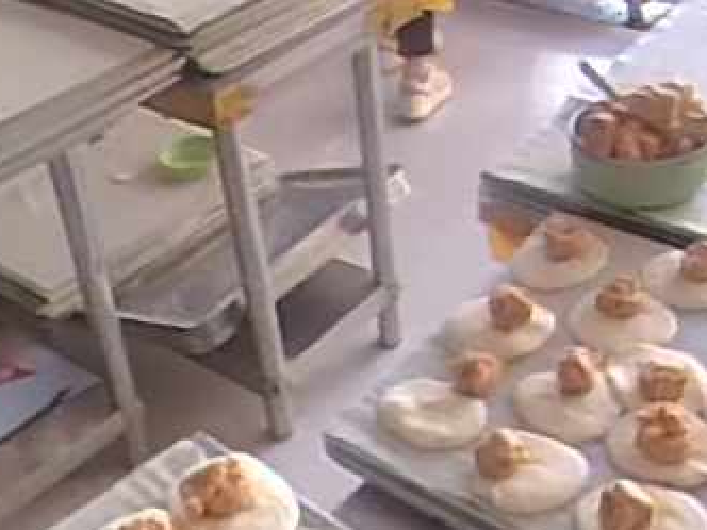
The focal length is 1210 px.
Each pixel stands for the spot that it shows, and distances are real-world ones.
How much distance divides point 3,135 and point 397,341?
1008mm

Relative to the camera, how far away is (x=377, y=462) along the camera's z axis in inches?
39.48

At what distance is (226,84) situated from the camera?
172.6 cm

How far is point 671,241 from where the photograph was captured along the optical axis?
1.200 metres

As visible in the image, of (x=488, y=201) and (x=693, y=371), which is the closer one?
(x=693, y=371)

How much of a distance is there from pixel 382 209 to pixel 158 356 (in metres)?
0.545

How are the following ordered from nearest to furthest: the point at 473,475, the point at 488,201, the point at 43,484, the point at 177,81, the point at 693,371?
the point at 473,475 → the point at 693,371 → the point at 488,201 → the point at 177,81 → the point at 43,484

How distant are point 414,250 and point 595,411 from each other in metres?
1.363

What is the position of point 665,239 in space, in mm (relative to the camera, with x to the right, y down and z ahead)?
(308, -25, 1202)

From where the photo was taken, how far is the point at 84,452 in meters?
2.031

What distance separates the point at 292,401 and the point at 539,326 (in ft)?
3.630

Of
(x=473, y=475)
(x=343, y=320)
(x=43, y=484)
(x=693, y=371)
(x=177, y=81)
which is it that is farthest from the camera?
(x=343, y=320)

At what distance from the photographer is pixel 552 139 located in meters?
1.329

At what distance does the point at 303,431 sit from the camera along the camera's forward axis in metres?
2.142

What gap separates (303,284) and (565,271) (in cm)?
105.1

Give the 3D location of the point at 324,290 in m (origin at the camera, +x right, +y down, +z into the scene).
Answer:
(-0.053, 0.047, 2.219)

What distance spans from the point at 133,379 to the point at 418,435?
1.187 metres

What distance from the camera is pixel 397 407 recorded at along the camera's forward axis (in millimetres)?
1027

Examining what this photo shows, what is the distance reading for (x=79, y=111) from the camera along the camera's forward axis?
64.94 inches

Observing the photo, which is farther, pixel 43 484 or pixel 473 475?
pixel 43 484

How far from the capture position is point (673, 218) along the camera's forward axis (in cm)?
120.2

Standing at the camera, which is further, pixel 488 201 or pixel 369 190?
pixel 369 190

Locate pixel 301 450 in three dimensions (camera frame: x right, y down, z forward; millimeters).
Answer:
(-92, 326, 2131)
